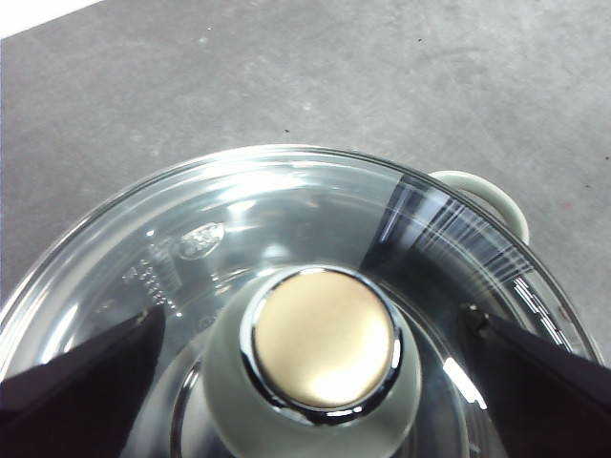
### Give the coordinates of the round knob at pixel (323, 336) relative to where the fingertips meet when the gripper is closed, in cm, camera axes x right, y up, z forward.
(0.3, -0.4, -0.6)

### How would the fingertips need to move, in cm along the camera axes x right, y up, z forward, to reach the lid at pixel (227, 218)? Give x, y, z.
(-4.3, 3.2, 9.0)

